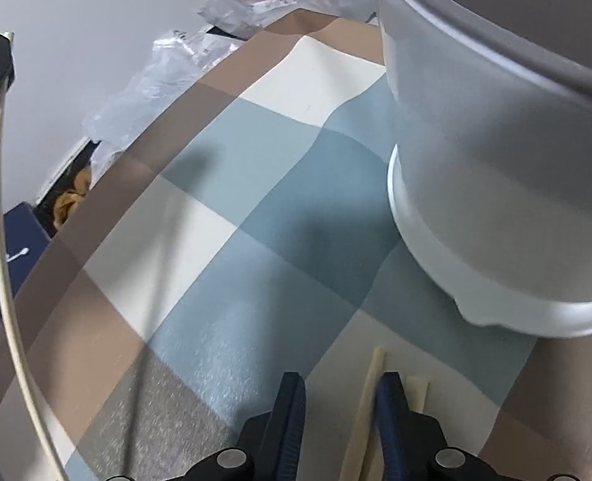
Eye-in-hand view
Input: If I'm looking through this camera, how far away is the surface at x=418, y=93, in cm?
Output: 6.8 cm
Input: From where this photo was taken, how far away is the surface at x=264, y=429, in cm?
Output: 8.6 cm
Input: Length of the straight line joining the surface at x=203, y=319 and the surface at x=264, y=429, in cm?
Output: 6.9 cm
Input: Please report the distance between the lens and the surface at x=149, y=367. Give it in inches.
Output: 5.6 in
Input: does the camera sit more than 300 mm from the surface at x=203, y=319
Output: Nope
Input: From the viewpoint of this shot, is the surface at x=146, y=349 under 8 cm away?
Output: Nope
